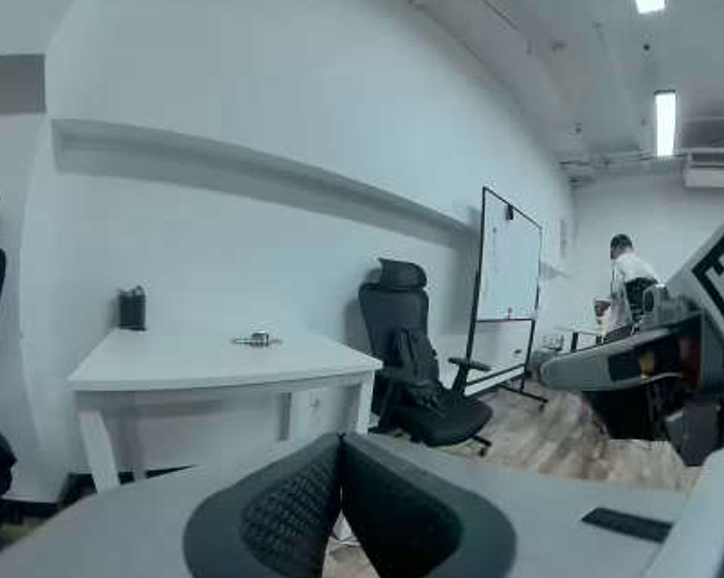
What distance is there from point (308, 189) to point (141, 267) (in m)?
0.967

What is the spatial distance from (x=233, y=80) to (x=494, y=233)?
2.073 m

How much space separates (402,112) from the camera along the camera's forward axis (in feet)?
5.580

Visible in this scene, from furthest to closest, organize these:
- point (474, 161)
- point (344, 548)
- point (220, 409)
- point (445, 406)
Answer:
point (474, 161), point (445, 406), point (220, 409), point (344, 548)

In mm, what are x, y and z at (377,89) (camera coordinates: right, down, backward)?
(117, -1301, -1564)

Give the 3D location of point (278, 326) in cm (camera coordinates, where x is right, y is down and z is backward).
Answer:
(-42.9, 19.3, -134.1)

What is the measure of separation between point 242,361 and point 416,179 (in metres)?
1.593

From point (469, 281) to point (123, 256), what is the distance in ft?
8.607

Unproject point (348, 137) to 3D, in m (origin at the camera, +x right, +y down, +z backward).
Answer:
(-0.067, -0.865, -1.448)

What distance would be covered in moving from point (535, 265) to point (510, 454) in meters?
1.989

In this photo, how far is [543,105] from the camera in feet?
9.377

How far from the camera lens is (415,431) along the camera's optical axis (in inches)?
46.84

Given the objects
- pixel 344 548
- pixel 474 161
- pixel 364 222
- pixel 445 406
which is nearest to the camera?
pixel 344 548

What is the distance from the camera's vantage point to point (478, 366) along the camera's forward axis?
1.612m

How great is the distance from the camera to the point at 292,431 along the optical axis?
4.681ft

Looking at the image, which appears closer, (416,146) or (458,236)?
(416,146)

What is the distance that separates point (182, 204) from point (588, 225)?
6.225m

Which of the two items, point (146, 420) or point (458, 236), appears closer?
point (146, 420)

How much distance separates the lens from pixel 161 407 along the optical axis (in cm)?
104.7

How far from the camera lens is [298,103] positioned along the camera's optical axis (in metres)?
1.249

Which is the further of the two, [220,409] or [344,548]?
[220,409]

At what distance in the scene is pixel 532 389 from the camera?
317.8cm

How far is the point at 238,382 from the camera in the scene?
65.3 cm
